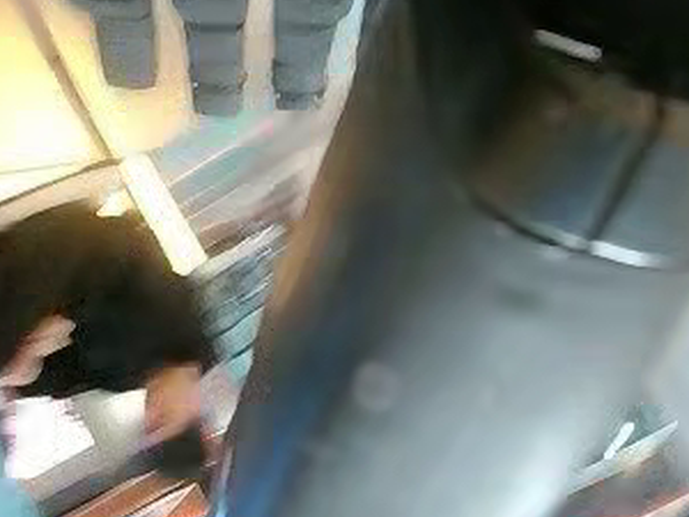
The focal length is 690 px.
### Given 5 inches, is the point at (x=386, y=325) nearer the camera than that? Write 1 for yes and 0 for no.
1

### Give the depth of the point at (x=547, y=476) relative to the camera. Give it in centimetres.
7.9 centimetres

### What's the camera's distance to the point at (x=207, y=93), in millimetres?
154 millimetres

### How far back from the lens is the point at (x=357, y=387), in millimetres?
73 millimetres

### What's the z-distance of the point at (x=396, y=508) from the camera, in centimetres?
8.1 centimetres

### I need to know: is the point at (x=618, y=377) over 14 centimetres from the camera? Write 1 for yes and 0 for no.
0

